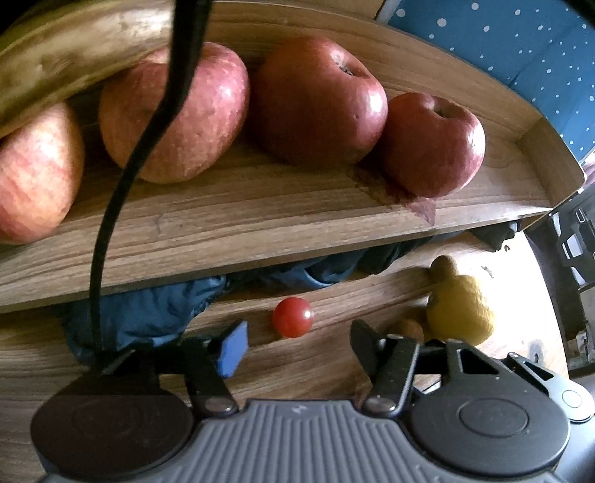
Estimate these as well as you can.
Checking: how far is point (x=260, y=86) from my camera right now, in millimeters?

101 millimeters

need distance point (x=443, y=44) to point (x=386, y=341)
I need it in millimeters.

208 millimeters

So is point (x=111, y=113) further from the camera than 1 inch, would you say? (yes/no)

yes

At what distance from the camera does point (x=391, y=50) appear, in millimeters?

132 millimeters

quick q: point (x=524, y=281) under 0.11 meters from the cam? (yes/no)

no

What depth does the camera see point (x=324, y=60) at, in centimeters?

9.3 centimeters

